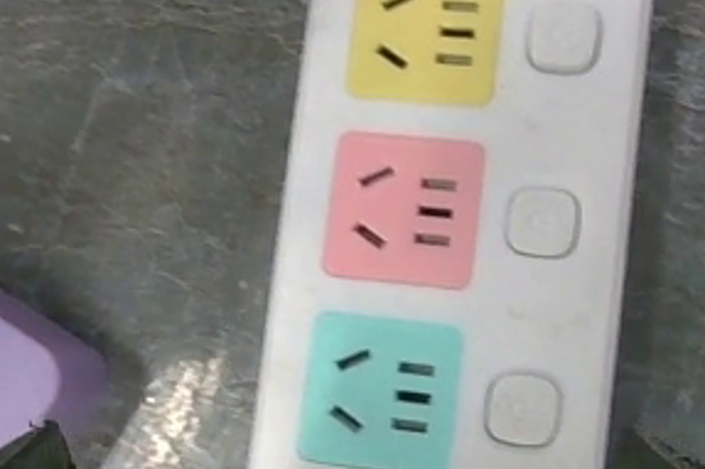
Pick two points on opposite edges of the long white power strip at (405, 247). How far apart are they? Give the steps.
Physical span ~ 7.7 cm
Opposite edges: (279, 232), (623, 275)
Span in pixels = sqrt((623 - 279)**2 + (275 - 232)**2) = 347 px
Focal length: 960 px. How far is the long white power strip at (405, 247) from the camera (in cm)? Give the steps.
Depth = focal length * physical span / span in pixels = 960 * 7.7 / 347 = 21.3 cm
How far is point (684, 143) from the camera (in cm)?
23.7
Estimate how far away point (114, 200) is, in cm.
26.1
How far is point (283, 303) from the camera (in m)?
0.219
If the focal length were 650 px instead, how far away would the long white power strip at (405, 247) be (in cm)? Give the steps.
Depth = focal length * physical span / span in pixels = 650 * 7.7 / 347 = 14.4 cm
